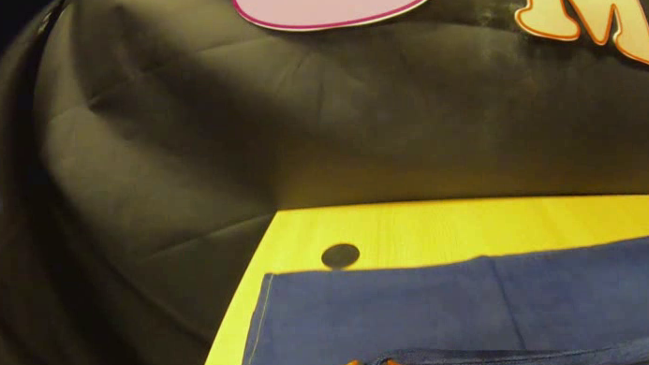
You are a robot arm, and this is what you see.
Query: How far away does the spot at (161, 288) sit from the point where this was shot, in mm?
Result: 508 mm or so.
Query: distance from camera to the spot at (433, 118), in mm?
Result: Its depth is about 372 mm.
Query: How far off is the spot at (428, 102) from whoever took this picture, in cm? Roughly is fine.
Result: Approximately 36 cm.
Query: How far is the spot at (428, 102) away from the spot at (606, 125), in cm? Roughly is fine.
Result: roughly 30 cm
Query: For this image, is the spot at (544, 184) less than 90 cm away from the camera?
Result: yes
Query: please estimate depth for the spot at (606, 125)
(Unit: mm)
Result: Its depth is about 311 mm.
